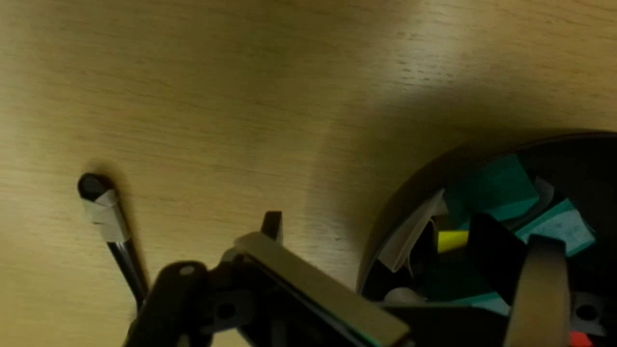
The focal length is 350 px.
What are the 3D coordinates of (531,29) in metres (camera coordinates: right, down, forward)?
(0.109, -0.072, 0.174)

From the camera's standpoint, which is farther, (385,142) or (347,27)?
(385,142)

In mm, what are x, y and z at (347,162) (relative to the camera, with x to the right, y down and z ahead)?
(21, -7, 201)

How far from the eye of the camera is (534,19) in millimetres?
172

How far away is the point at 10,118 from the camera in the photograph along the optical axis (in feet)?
0.633

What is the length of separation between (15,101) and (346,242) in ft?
0.658

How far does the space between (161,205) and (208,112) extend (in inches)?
2.60

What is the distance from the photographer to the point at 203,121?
0.193 meters

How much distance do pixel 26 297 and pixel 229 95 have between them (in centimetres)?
20.1

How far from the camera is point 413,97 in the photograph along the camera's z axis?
187 millimetres

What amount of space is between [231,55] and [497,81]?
0.137 meters

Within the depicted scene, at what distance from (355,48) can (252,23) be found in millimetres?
52

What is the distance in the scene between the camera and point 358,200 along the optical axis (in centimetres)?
21.0

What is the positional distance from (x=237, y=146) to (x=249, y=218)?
0.151 ft

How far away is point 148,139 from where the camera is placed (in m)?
0.197

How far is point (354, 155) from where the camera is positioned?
0.199 metres

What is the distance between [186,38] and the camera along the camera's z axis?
177 millimetres

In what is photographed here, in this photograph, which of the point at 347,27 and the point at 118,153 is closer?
the point at 347,27

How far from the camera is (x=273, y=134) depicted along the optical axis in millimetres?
195

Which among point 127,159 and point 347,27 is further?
point 127,159

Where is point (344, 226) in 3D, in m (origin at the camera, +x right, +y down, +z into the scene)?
(0.021, 0.032, 0.217)
